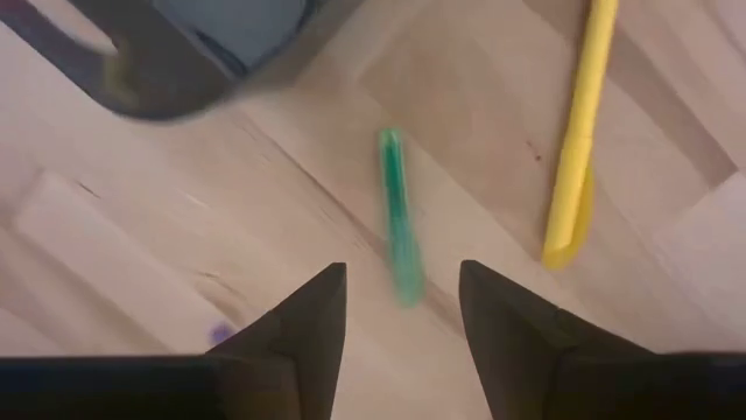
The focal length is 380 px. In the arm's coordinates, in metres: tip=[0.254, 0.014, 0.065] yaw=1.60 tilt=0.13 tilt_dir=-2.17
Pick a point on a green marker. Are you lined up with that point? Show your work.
Green marker: pixel (400, 216)
Where the gripper would land: (407, 205)
Error right in the image ≈ -0.003 m
Error up in the image ≈ -0.006 m
Image right, in the arm's axes = (cos(yaw), sin(yaw)) = (cos(1.60), sin(1.60)) = (-0.029, 1.000)
Image up, in the arm's axes = (-sin(yaw), cos(yaw)) = (-1.000, -0.029)
Move = error right * image right + error up * image up = -0.003 * (-0.029, 1.000) + (-0.006) * (-1.000, -0.029) = (0.006, -0.003) m
New position = tip + move = (0.254, 0.014) + (0.006, -0.003) = (0.260, 0.011) m
Distance to move = sqrt(0.006^2 + (-0.003)^2) = 0.007 m
Lined up (within 0.02 m)? 0.007 < 0.02, so yes
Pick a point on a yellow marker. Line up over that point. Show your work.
Yellow marker: pixel (577, 128)
Where the gripper would land: (407, 205)
Error right in the image ≈ 0.075 m
Error up in the image ≈ 0.038 m
Image right, in the arm's axes = (cos(yaw), sin(yaw)) = (cos(1.60), sin(1.60)) = (-0.029, 1.000)
Image up, in the arm's axes = (-sin(yaw), cos(yaw)) = (-1.000, -0.029)
Move = error right * image right + error up * image up = 0.075 * (-0.029, 1.000) + 0.038 * (-1.000, -0.029) = (-0.040, 0.074) m
New position = tip + move = (0.254, 0.014) + (-0.040, 0.074) = (0.214, 0.088) m
Distance to move = sqrt((-0.040)^2 + 0.074^2) = 0.084 m
Already lined up (within 0.02 m)? 0.084 >= 0.02, so no
